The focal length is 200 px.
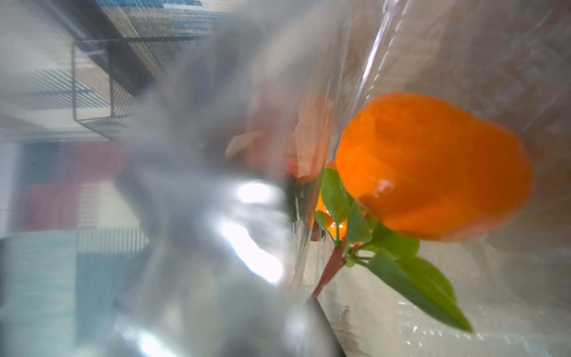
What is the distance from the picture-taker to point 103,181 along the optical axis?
2.185 feet

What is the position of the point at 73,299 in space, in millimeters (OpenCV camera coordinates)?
(-641, 353, 616)

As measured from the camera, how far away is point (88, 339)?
604mm

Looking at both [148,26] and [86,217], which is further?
[86,217]

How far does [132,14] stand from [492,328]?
570 millimetres

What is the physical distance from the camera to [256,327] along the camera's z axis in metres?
0.066

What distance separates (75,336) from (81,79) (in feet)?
2.262

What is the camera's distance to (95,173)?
26.18 inches

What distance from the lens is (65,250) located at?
0.627 m

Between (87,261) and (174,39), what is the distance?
683 millimetres

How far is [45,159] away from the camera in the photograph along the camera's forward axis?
0.647 meters

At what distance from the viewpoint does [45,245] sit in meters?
0.621

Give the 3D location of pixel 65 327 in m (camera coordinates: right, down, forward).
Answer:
(-0.655, 0.425, 0.605)

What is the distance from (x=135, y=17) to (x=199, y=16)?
0.120 metres

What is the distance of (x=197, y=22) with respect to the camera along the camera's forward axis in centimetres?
36.2

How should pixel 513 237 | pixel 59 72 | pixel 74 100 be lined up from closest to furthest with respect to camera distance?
pixel 513 237
pixel 59 72
pixel 74 100

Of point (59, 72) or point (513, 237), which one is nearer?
point (513, 237)

